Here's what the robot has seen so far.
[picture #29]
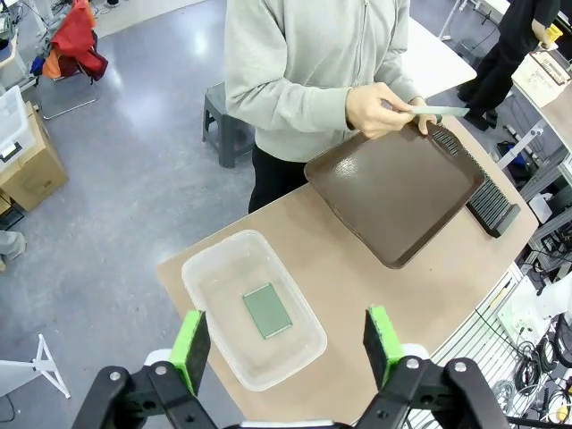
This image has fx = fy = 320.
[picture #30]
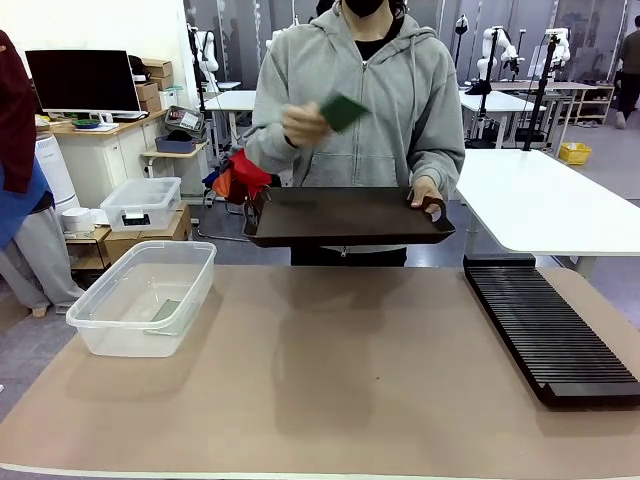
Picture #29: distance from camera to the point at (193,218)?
1.76 m
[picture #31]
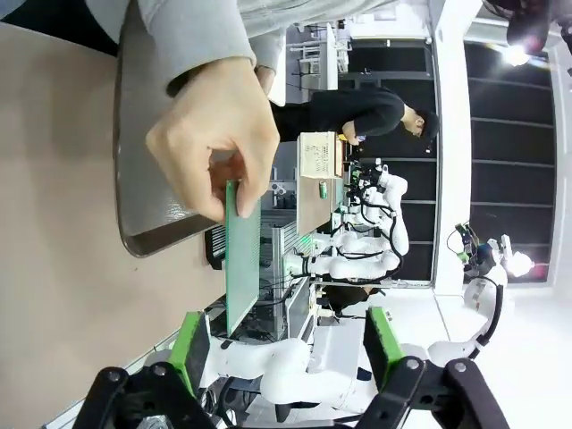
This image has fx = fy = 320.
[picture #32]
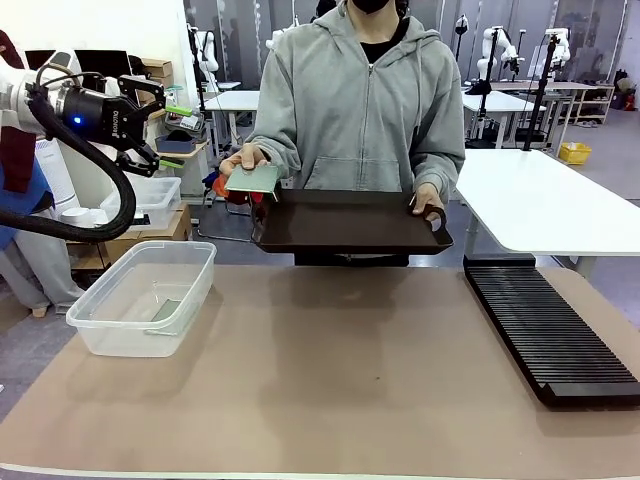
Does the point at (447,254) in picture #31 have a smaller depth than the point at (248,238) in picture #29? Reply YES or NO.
NO
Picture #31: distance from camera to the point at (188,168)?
0.23 m
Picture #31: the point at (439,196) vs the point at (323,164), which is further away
the point at (439,196)
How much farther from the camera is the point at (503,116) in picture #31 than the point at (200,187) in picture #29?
3.05 m
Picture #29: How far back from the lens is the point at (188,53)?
2.37 m
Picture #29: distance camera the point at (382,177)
0.76 m
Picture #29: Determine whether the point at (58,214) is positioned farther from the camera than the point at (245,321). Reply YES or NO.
YES
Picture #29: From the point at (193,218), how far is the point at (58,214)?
0.91 m
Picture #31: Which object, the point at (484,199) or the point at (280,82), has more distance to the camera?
the point at (484,199)
